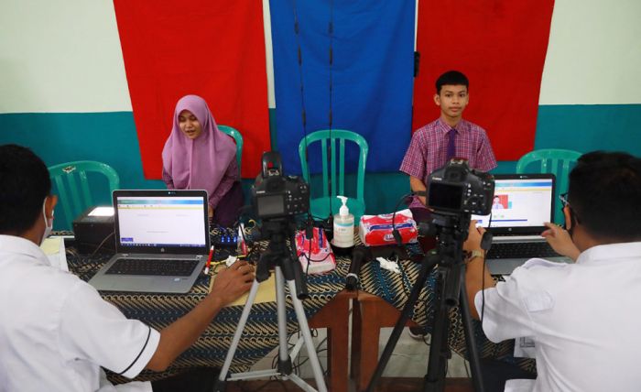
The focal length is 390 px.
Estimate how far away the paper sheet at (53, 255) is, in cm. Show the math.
Endpoints: (61, 236), (61, 269)
Real size ≈ 12.8 cm
Size in pixels = 269 - 236 = 33 px
Distance from the camera = focal length * real size / size in pixels = 390 * 12.8 / 33 = 151.3 cm
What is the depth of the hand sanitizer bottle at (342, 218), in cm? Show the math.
Endpoints: (343, 195), (342, 248)
Real size ≈ 20.0 cm
Size in pixels = sqrt((343 - 342)^2 + (248 - 195)^2) = 53 px
Distance from the camera = focal length * real size / size in pixels = 390 * 20.0 / 53 = 147.2 cm
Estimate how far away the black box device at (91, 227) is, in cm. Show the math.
Endpoints: (95, 206), (95, 253)
Real size ≈ 18.5 cm
Size in pixels = 253 - 206 = 47 px
Distance from the camera = focal length * real size / size in pixels = 390 * 18.5 / 47 = 153.5 cm
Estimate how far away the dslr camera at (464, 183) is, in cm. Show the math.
Endpoints: (427, 189), (494, 189)
Real size ≈ 17.6 cm
Size in pixels = 494 - 427 = 67 px
Distance from the camera = focal length * real size / size in pixels = 390 * 17.6 / 67 = 102.4 cm
